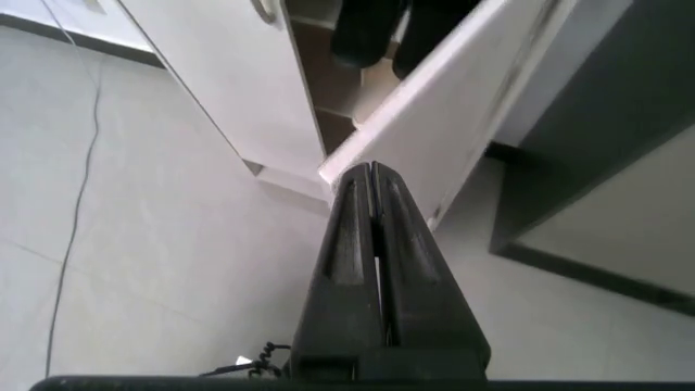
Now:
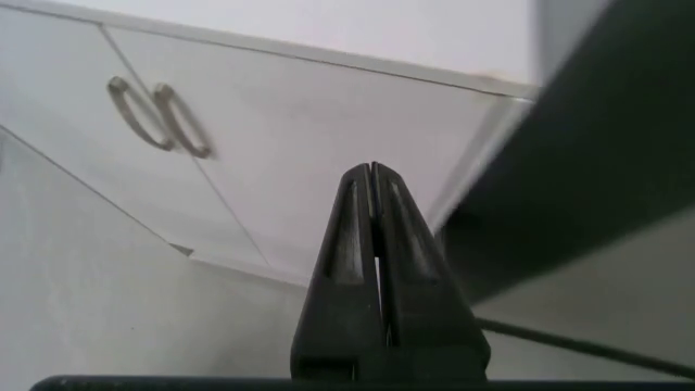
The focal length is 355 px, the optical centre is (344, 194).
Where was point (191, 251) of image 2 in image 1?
[261, 168]
